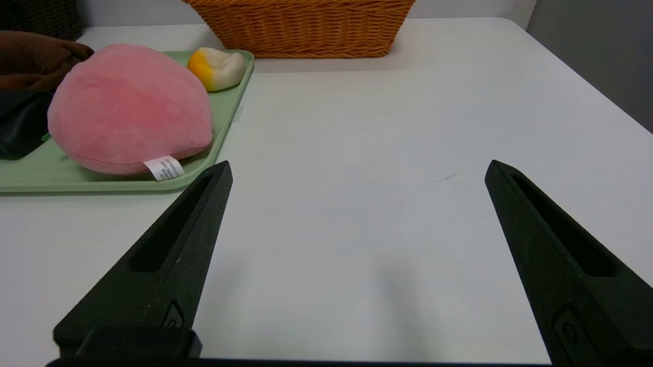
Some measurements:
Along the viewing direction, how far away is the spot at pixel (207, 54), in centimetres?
Along the camera's viewing axis, the spot at pixel (207, 54) is 36.8 cm out.
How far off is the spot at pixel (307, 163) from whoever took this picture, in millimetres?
The spot at pixel (307, 163) sits 285 mm from the camera.
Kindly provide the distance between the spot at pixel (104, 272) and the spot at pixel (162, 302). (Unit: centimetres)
Measured point to point, the spot at pixel (104, 272) and the spot at pixel (162, 302) are 18.2 cm apart.
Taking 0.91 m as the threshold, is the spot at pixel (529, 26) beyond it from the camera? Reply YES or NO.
NO
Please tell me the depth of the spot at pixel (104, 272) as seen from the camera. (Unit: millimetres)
The estimated depth of the spot at pixel (104, 272) from the camera is 211 mm.
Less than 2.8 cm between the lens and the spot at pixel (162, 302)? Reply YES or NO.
NO
